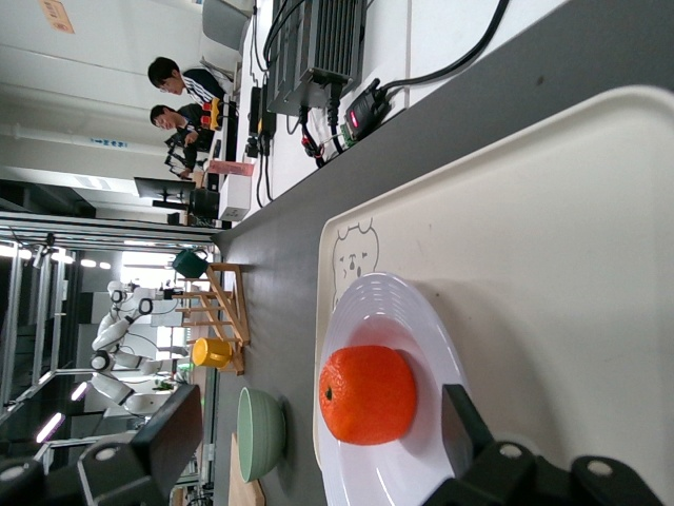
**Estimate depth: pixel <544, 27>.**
20.8 cm

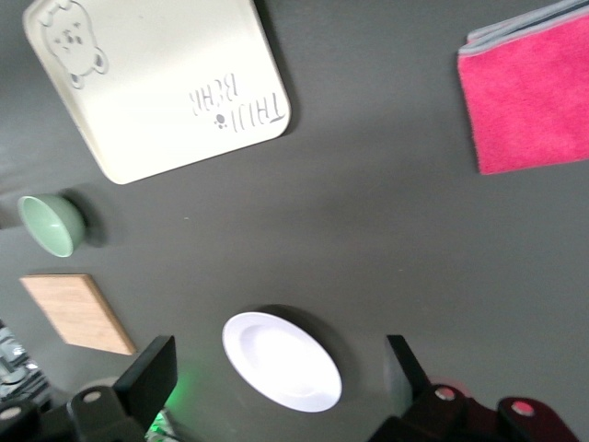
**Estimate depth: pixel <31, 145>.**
67.5 cm

